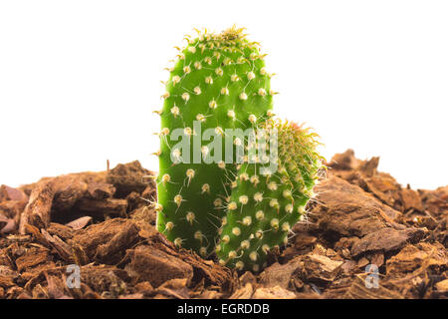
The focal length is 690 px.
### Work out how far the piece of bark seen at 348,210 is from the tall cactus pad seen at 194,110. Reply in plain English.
Close to 6.5 centimeters.

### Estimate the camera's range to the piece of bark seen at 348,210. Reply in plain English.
23.0 centimeters.

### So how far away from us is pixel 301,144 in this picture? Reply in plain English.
Estimated at 19.9 centimeters.

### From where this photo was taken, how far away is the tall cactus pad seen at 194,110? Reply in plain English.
That's 20.2 centimeters.

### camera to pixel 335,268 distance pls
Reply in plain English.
It's roughly 19.9 centimeters from the lens.

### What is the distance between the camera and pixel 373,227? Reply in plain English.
Roughly 21.9 centimeters from the viewpoint.

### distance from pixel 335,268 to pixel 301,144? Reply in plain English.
Estimated: 3.7 centimeters.

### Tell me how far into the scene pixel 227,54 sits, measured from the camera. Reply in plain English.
Roughly 20.6 centimeters.

